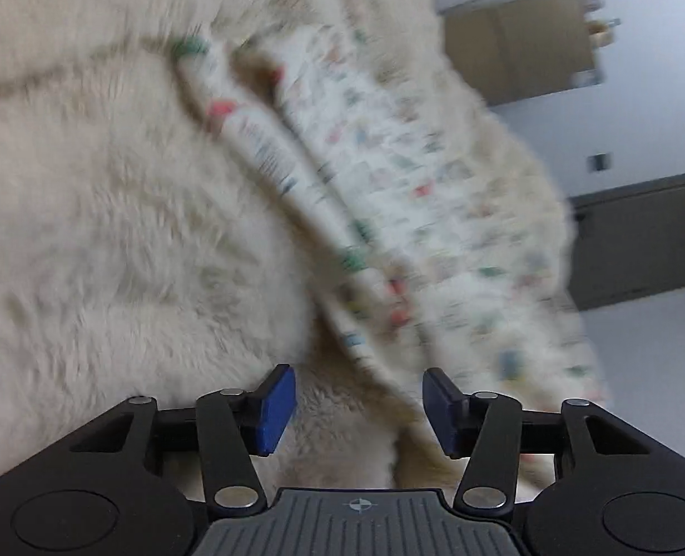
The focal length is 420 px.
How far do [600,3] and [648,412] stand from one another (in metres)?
1.921

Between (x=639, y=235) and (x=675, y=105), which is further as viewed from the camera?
(x=639, y=235)

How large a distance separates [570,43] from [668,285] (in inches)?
68.97

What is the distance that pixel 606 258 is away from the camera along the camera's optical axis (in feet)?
6.777

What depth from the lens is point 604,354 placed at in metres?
2.048

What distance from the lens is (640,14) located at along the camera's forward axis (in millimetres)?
1267

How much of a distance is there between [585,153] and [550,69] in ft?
2.267

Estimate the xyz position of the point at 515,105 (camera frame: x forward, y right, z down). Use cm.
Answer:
(173.0, 80.3, -81.8)

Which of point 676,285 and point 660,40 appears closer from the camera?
point 660,40

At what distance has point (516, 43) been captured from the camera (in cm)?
124.0

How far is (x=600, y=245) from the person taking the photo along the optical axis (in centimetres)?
203.1

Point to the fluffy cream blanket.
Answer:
[97, 218]

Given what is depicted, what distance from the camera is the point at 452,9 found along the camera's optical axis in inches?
60.23

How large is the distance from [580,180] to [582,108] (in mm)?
385

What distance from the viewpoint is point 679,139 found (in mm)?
1545

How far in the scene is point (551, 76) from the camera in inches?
50.27

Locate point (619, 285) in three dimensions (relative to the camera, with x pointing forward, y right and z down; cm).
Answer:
(214.2, 167.3, 4.4)
